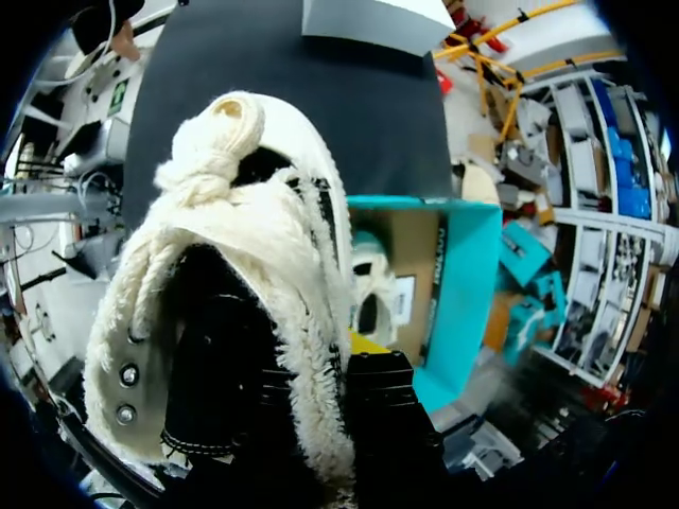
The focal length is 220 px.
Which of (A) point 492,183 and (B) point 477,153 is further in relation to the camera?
(B) point 477,153

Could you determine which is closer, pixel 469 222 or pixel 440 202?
pixel 440 202

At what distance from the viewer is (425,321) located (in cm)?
47.1

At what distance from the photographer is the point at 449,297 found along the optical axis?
412 mm

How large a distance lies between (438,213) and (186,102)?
55.2cm

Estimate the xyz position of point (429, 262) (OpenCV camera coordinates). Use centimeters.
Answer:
(18.9, 2.2, 44.7)

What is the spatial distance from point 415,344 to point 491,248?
0.934ft

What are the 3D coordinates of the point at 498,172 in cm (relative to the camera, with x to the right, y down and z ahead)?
(104.8, -52.5, 114.8)

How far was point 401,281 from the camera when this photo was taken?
44.2cm

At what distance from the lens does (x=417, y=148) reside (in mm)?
405

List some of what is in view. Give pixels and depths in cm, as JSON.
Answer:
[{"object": "shoebox", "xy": [466, 287], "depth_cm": 37.4}]

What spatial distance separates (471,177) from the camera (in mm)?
1174

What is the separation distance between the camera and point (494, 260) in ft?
1.026

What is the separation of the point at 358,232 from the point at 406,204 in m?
0.130

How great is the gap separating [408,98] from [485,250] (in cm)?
34.7

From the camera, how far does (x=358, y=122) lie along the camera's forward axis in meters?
0.368

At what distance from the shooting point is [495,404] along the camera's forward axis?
1.977 meters

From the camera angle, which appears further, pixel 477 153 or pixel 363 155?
pixel 477 153
